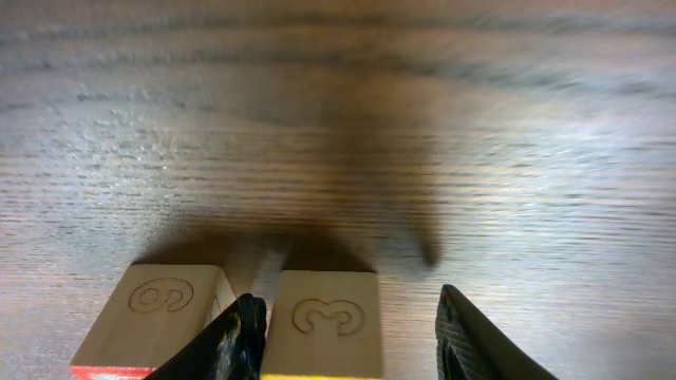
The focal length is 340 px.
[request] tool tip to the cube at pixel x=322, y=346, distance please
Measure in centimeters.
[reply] about 1.3 cm
